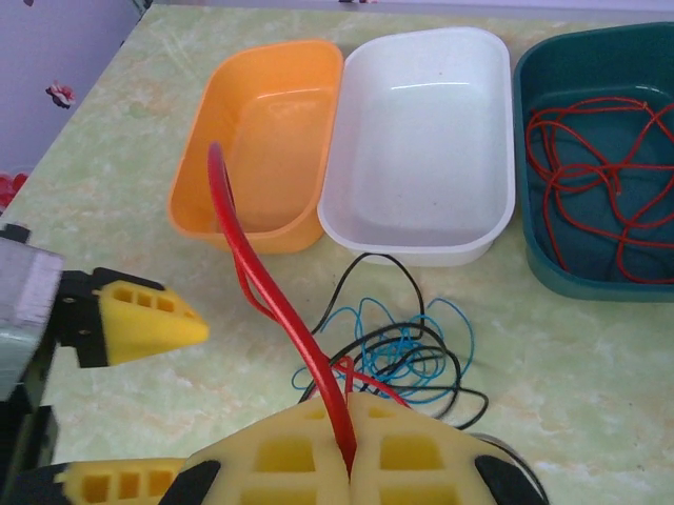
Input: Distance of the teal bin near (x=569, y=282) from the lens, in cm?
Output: It's about 29.0 cm away.
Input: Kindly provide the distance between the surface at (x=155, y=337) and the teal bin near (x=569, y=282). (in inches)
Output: Somewhere around 10.9 in.
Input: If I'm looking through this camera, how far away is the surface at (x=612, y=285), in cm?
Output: Around 27.7 cm.
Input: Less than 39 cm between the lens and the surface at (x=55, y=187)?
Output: No.
